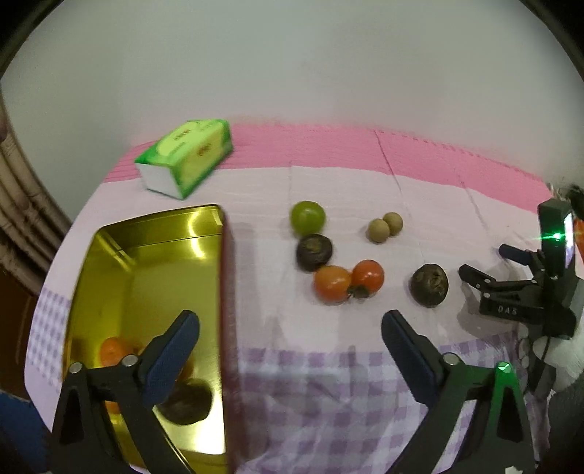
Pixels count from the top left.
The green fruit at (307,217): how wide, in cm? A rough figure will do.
4 centimetres.
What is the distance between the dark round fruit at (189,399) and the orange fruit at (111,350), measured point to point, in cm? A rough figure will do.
8 centimetres.
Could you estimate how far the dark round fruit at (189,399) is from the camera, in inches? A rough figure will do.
6 inches.
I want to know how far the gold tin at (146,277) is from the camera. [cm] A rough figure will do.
21 centimetres.
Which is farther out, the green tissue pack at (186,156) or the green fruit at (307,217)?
The green tissue pack.
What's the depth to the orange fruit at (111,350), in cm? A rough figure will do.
14 centimetres.
